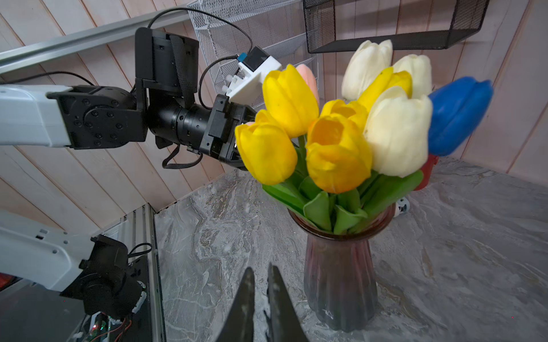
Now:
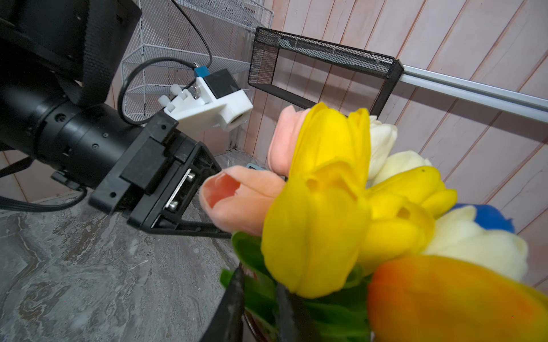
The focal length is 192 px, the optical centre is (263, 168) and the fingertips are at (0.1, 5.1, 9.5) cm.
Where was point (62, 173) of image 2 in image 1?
[190, 147]
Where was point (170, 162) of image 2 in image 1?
[231, 122]
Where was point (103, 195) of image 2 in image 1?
[204, 145]
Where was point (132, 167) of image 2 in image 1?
[212, 128]
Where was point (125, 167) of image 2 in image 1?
[209, 129]
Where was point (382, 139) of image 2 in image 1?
[368, 60]
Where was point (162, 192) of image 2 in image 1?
[231, 140]
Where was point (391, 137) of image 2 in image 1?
[379, 54]
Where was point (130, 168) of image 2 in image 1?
[211, 129]
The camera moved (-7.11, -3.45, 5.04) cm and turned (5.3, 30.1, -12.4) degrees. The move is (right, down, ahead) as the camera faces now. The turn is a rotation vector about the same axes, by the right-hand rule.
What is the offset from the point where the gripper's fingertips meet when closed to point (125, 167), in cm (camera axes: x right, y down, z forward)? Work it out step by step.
Same point in image 1: (209, 129)
Lens distortion: small, but non-square pixels can throw off triangulation
Estimated depth ~ 11.2 cm
Right of the camera = (x - centre x) * depth / focal length = (125 - 263) * 11.2 / 192 = -8.0 cm
Down from the camera = (y - centre y) * depth / focal length = (167 - 168) * 11.2 / 192 = -0.1 cm
From the fingertips = (right, down, depth) - fingertips = (-8.0, -0.1, 11.2) - (0.1, 5.1, 9.5) = (-8.1, -5.2, 1.7) cm
Would closing now pinch that exact spot? no
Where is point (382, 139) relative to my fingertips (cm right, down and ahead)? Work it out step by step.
Same point in image 1: (368, 60)
Lens distortion: small
With the camera's turn undone = (368, 60) rotated by (-5.3, -30.1, 12.4) degrees = (272, 106)
Shift in x = 272 - 382 = -110 px
Pixels from centre = 272 - 263 = 9 px
Depth = (focal length * move right - pixels from centre * move ahead) / shift = (192 * (-7.11) - 9 * 5.04) / (-110) = (-1365.12 - 45.36) / (-110) = -1410.48 / (-110) = 12.8 cm
Right of the camera ~ 8.0 cm
Down from the camera ~ -1.8 cm
From the fingertips = (right, down, depth) - fingertips = (8.0, -1.8, 12.8) - (0.1, 5.1, 9.5) = (7.9, -6.9, 3.3) cm
Would closing now pinch that exact spot? no
